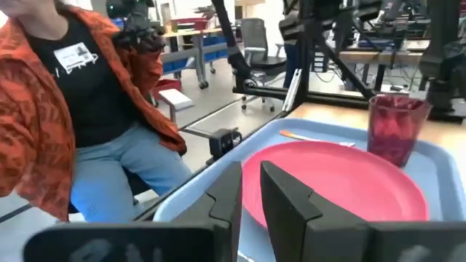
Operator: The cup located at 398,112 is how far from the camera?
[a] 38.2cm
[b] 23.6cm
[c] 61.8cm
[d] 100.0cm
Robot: [a]
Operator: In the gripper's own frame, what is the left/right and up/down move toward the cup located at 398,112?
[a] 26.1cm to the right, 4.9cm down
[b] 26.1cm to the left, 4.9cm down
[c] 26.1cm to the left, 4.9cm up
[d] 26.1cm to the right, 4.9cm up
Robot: [a]
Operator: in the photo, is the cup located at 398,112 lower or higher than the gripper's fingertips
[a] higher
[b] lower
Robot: [a]
